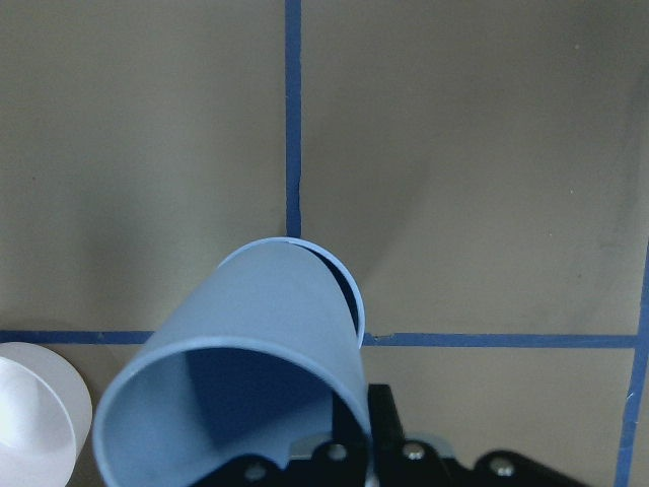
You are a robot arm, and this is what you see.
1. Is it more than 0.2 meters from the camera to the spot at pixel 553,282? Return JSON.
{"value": true}
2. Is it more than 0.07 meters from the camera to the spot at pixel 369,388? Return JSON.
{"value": true}
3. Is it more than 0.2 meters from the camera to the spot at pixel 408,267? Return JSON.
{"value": true}
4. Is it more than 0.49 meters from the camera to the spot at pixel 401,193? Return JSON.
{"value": false}
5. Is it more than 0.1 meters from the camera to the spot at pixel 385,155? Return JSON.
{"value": true}
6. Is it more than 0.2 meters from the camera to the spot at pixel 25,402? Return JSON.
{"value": true}
